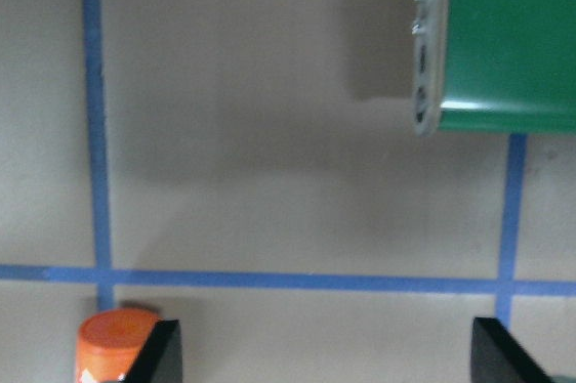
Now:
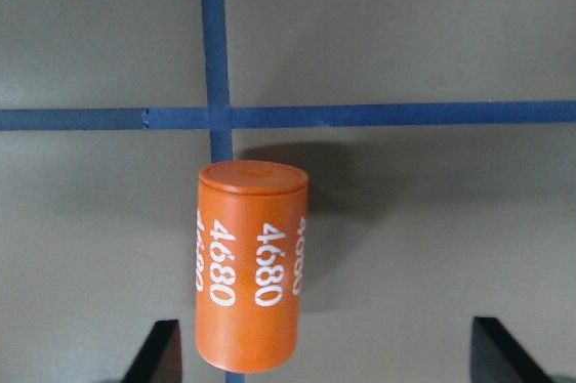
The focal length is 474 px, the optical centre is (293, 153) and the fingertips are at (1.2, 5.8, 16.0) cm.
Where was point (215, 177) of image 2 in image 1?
[89, 335]
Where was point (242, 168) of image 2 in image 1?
[115, 321]
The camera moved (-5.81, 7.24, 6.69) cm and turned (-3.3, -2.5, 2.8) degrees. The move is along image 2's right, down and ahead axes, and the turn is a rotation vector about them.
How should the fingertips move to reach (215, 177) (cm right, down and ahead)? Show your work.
In image 1: (89, 335)
Lens distortion: small
Without the rotation = (89, 335) rotated by (3.3, 2.5, -2.8) degrees = (125, 310)
Shift in y = 310 - 177 = 133 px
Pixels from centre = 310 - 153 = 157 px
Depth = (focal length × move down - pixels from centre × move ahead) / shift = (474 × 7.24 - 157 × 6.69) / 133 = (3431.76 - 1050.33) / 133 = 2381.43 / 133 = 17.9 cm
Right of the camera = (x - centre x) × depth / focal length = (215 - 293) × 17.9 / 474 = -2.9 cm
Down from the camera = (y - centre y) × depth / focal length = (177 - 153) × 17.9 / 474 = 0.9 cm
From the fingertips = (right, down, depth) - fingertips = (-2.9, 0.9, 17.9) - (1.2, 5.8, 16.0) = (-4.1, -4.9, 1.9) cm
Is that point where the fingertips would close? no
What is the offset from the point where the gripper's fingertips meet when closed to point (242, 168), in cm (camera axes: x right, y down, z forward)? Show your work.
In image 1: (115, 321)
Lens distortion: small
Without the rotation = (115, 321) rotated by (3.3, 2.5, -2.8) degrees = (149, 296)
Shift in y = 296 - 168 = 128 px
Pixels from centre = 296 - 153 = 143 px
Depth = (focal length × move down - pixels from centre × move ahead) / shift = (474 × 7.24 - 143 × 6.69) / 128 = (3431.76 - 956.67) / 128 = 2475.09 / 128 = 19.3 cm
Right of the camera = (x - centre x) × depth / focal length = (242 - 293) × 19.3 / 474 = -2.1 cm
Down from the camera = (y - centre y) × depth / focal length = (168 - 153) × 19.3 / 474 = 0.6 cm
From the fingertips = (right, down, depth) - fingertips = (-2.1, 0.6, 19.3) - (1.2, 5.8, 16.0) = (-3.3, -5.2, 3.3) cm
Is that point where the fingertips would close? no
